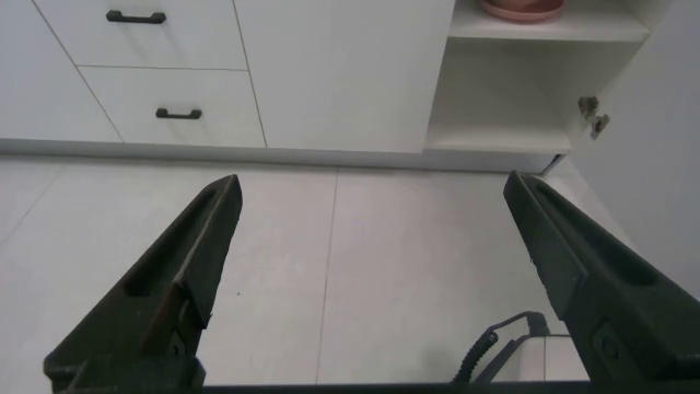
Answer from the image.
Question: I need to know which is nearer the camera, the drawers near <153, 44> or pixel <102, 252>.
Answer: The drawers near <153, 44>, I think.

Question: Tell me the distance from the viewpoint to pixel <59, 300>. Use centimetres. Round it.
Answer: 75 cm.

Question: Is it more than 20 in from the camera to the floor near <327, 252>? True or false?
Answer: true

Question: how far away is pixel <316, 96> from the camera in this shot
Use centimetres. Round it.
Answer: Pixel <316, 96> sits about 77 cm away.

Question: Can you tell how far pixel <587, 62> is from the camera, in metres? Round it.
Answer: Pixel <587, 62> sits about 0.83 m away.

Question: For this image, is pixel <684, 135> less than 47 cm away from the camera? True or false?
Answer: false

